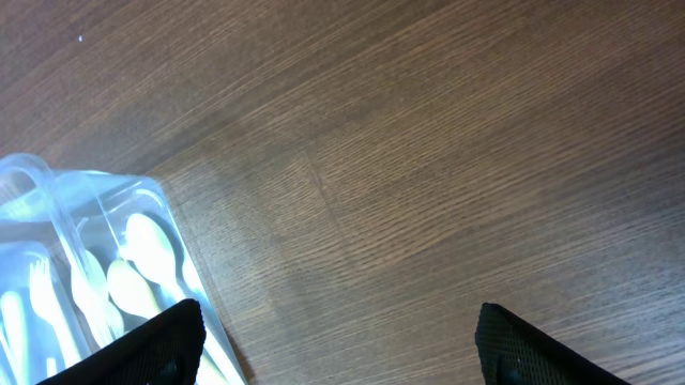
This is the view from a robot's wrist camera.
**How far is the point at <635, 159> from where the picture was taken?**
about 21.1 cm

**The point at <150, 149> — depth?**
about 28.3 cm

**Where along the depth axis is the point at <193, 76>, counting from the camera?**
about 27.2 cm

